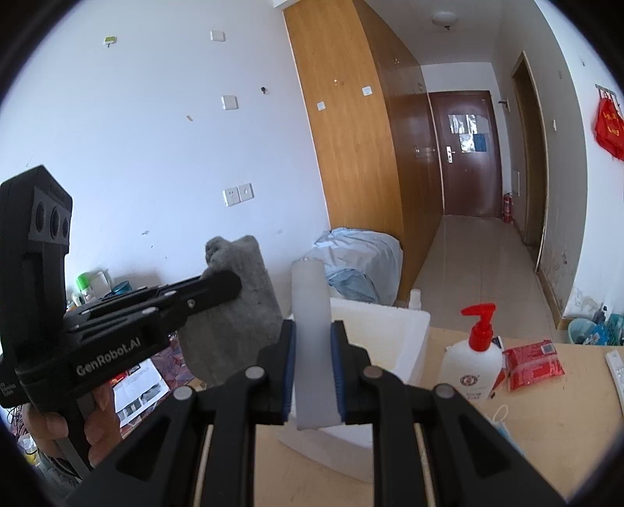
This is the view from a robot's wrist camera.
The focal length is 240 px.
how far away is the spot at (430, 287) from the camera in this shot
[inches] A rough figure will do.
roughly 72 in
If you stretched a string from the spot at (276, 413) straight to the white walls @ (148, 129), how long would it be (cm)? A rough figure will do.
roughly 116 cm
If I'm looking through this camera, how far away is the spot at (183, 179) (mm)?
roughly 921 mm
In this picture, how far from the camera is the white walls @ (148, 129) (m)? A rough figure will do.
roughly 0.73 m
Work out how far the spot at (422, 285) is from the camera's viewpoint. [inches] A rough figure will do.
roughly 73 in
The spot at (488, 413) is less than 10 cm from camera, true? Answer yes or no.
no
